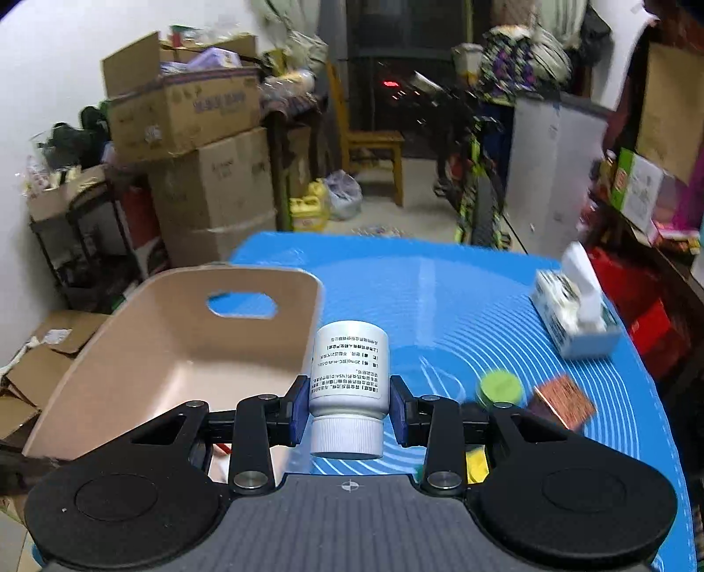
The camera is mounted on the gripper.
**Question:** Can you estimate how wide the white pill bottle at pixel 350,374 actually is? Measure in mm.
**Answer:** ~30 millimeters

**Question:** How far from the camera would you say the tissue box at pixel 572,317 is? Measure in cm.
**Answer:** ~34 centimeters

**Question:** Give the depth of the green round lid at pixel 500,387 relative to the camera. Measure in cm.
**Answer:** ~31 centimeters

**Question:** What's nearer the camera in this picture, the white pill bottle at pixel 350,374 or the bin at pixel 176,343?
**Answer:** The white pill bottle

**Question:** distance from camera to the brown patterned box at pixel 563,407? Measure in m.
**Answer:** ~0.26 meters

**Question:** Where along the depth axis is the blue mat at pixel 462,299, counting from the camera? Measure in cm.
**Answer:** ~46 centimeters

